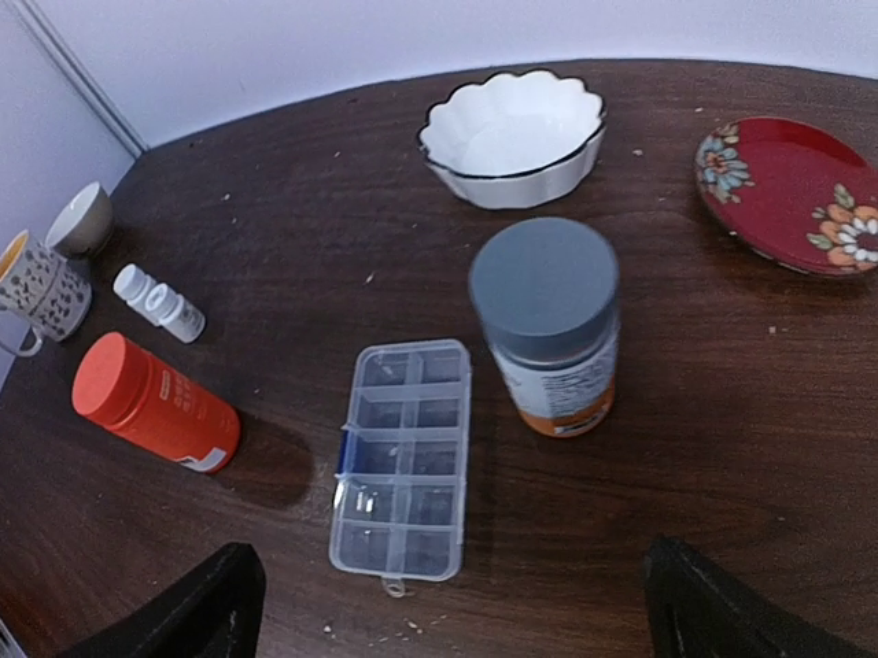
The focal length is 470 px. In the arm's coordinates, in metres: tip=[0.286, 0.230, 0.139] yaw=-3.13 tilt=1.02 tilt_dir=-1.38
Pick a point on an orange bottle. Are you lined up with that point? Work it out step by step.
Orange bottle: at (129, 391)
Spot straight below the gripper: (530, 584)
Gap right in the picture ≈ -0.185 m
Gap up in the picture ≈ 0.080 m
Picture right, in the arm's axes = (cos(yaw), sin(yaw)) = (cos(-3.13), sin(-3.13)) = (-1.000, -0.012)
Picture up, in the arm's axes = (-sin(yaw), cos(yaw)) = (0.012, -1.000)
Move = gap right × picture right + gap up × picture up = -0.185 × (-1.000, -0.012) + 0.080 × (0.012, -1.000) = (0.186, -0.078) m
Target = tip + move = (0.286, 0.230) + (0.186, -0.078) = (0.472, 0.152) m
Distance to move = √(0.186² + (-0.078)²) = 0.202 m
Lined up (within 0.02 m)? 0.202 ≥ 0.02, so no
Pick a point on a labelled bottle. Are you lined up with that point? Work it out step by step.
Labelled bottle: at (172, 309)
Spot straight below the gripper: (530, 584)
Gap right in the picture ≈ -0.254 m
Gap up in the picture ≈ 0.187 m
Picture right, in the arm's axes = (cos(yaw), sin(yaw)) = (cos(-3.13), sin(-3.13)) = (-1.000, -0.012)
Picture up, in the arm's axes = (-sin(yaw), cos(yaw)) = (0.012, -1.000)
Move = gap right × picture right + gap up × picture up = -0.254 × (-1.000, -0.012) + 0.187 × (0.012, -1.000) = (0.256, -0.184) m
Target = tip + move = (0.286, 0.230) + (0.256, -0.184) = (0.542, 0.046) m
Distance to move = √(0.256² + (-0.184)²) = 0.315 m
Lined up (within 0.02 m)? 0.315 ≥ 0.02, so no
